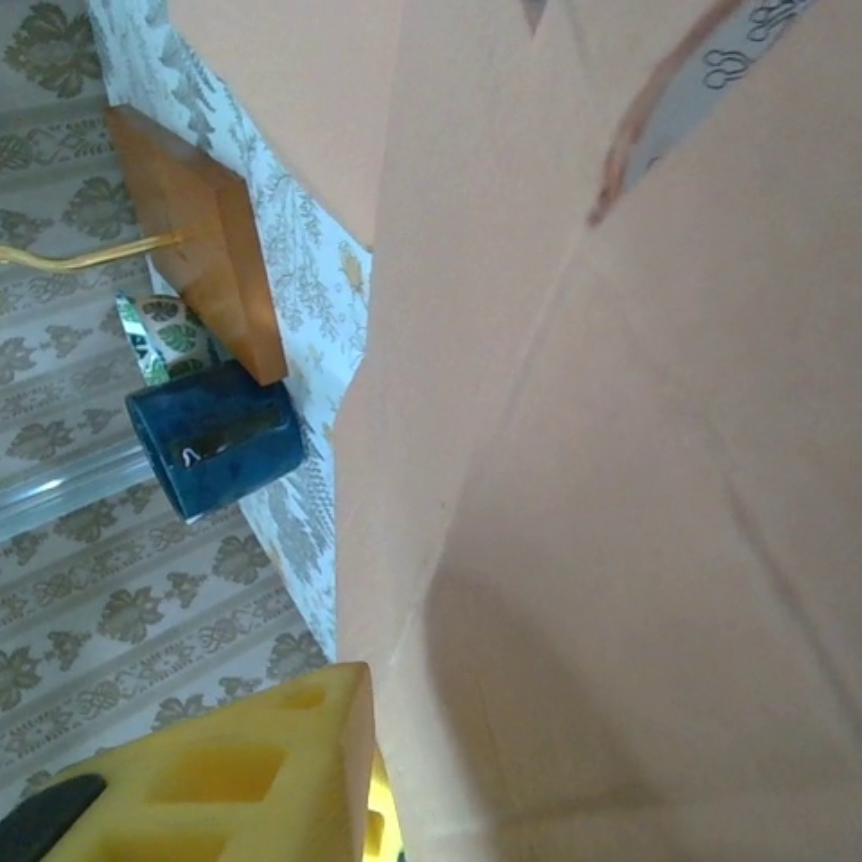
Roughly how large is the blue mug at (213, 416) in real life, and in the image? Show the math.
True span ≈ 8.2 cm
Edges: (194, 372), (246, 494)
Span in the image = sqrt((246 - 194)^2 + (494 - 372)^2) = 133 px
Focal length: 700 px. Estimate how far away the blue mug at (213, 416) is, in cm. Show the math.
Depth = focal length * true span / span in the image = 700 * 8.2 / 133 = 43.2 cm
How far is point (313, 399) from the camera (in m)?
0.404
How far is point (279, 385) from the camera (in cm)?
43.9
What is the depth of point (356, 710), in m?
0.079
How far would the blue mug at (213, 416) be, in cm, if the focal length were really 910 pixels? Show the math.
Depth = focal length * true span / span in the image = 910 * 8.2 / 133 = 56.1 cm
